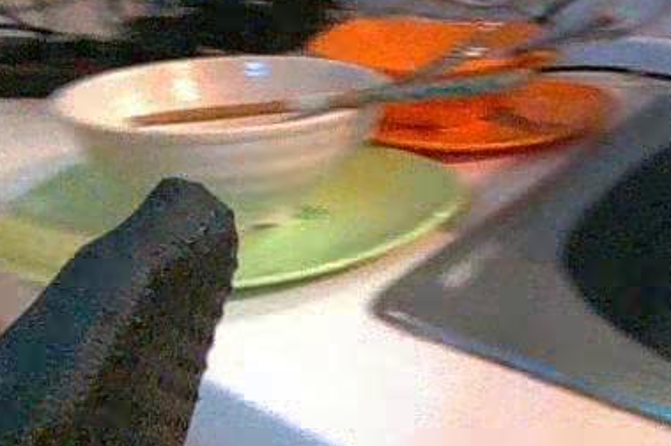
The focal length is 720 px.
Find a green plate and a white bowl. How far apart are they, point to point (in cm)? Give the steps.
Green plate: pixel (388, 195), depth ~ 37.4 cm
White bowl: pixel (259, 160), depth ~ 30.8 cm
Offset across the image ~ 5.6 cm
Depth offset = 37.4 - 30.8 = 6.6 cm
Distance = sqrt(offset across the image**2 + depth offset**2) = sqrt(5.6**2 + 6.6**2) = 8.7 cm
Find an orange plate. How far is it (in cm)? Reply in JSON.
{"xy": [549, 110], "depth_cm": 52.7}
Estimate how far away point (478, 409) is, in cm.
23.3
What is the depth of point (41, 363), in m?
0.060
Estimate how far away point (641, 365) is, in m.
0.251
